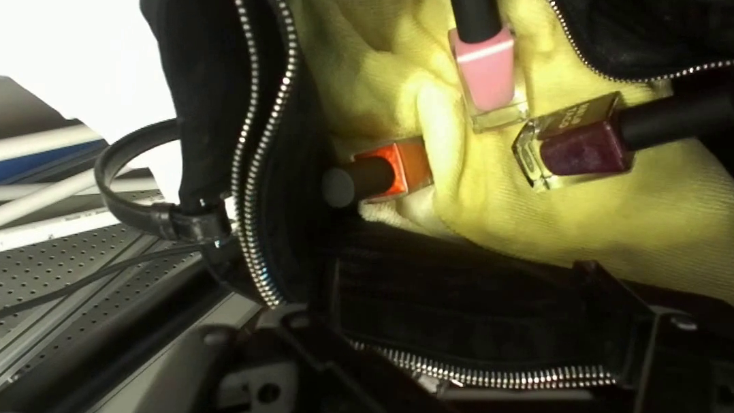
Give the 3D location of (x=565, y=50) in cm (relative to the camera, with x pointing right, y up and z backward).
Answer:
(8.4, 6.7, -21.4)

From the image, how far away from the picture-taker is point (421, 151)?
24.8cm

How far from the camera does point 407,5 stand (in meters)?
0.23

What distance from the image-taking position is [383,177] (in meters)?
0.23

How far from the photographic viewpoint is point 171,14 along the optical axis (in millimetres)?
133

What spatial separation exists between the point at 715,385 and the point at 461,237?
0.541ft

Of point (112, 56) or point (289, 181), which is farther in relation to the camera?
point (112, 56)

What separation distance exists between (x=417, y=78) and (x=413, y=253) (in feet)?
0.27

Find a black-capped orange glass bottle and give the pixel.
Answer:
(409, 167)

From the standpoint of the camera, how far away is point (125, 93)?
380 mm

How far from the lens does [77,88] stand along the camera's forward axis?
0.40m

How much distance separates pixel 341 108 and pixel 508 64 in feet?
0.26

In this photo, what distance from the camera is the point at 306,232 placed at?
0.682 feet

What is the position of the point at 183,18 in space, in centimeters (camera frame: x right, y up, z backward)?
(-5.0, 5.1, -13.6)

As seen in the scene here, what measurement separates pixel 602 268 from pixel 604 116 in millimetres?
77

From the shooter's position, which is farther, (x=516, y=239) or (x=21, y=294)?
(x=21, y=294)

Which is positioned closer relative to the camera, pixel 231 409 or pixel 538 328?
pixel 231 409

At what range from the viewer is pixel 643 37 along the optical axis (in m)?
0.19
